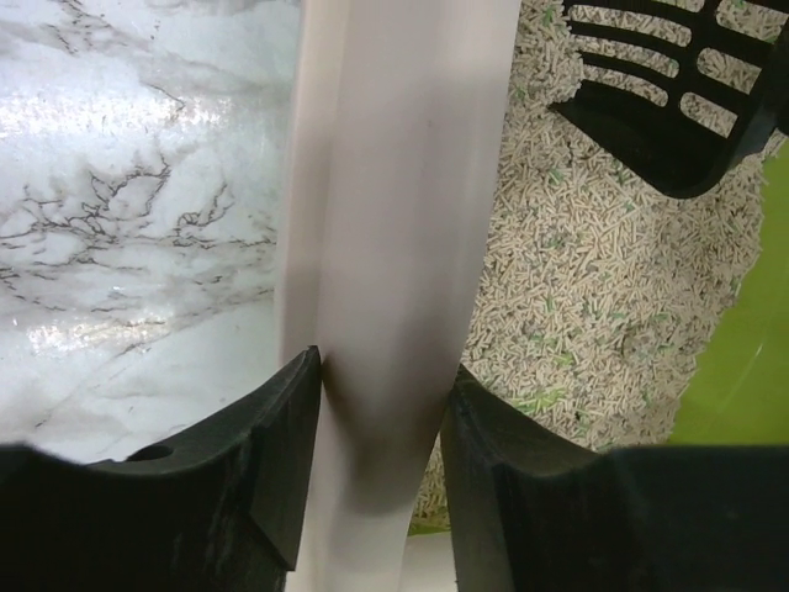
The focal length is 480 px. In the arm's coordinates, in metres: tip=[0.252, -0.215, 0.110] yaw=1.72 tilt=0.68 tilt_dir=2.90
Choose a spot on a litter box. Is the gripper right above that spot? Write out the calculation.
Litter box: pixel (395, 185)
Going straight down, the gripper lands at: (377, 362)
Offset right in the picture ≈ -0.003 m
Offset up in the picture ≈ 0.054 m
Picture right, in the arm's axes = (cos(yaw), sin(yaw)) = (cos(1.72), sin(1.72)) = (-0.149, 0.989)
Picture up, in the arm's axes = (-sin(yaw), cos(yaw)) = (-0.989, -0.149)
Move = offset right × picture right + offset up × picture up = -0.003 × (-0.149, 0.989) + 0.054 × (-0.989, -0.149) = (-0.053, -0.011) m
Target = tip + move = (0.252, -0.215) + (-0.053, -0.011) = (0.199, -0.226) m
Distance to move = √((-0.053)² + (-0.011)²) = 0.054 m
Lined up (within 0.02 m)? 0.054 ≥ 0.02, so no
